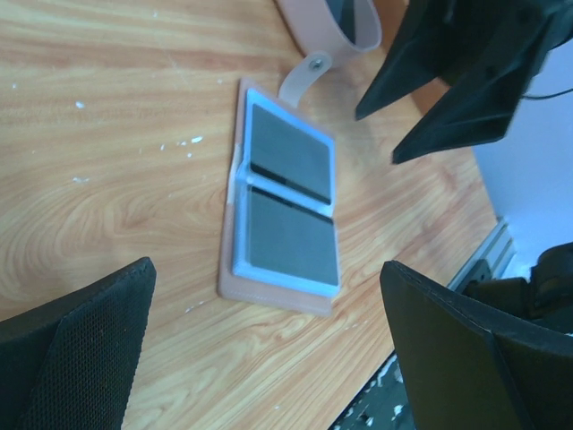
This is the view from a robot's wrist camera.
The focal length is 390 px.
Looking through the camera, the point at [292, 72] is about 0.308 meters away.
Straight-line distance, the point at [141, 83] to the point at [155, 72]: 0.015 meters.
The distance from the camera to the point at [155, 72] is 0.230 meters.
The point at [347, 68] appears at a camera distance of 0.415 meters.
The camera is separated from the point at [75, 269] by 0.170 meters.
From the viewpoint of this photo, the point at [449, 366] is 0.095 meters away.
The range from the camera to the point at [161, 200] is 0.212 meters.
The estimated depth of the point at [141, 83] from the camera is 0.221 meters.
